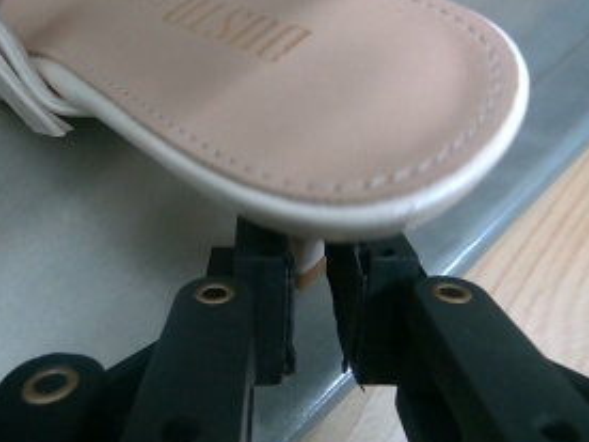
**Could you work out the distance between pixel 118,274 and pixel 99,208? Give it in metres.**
About 0.022 metres.

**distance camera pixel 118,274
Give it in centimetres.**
About 12.6 centimetres.

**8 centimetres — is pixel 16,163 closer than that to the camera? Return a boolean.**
False

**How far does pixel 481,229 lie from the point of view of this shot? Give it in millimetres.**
About 141 millimetres.

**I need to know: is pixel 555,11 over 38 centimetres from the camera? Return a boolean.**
False

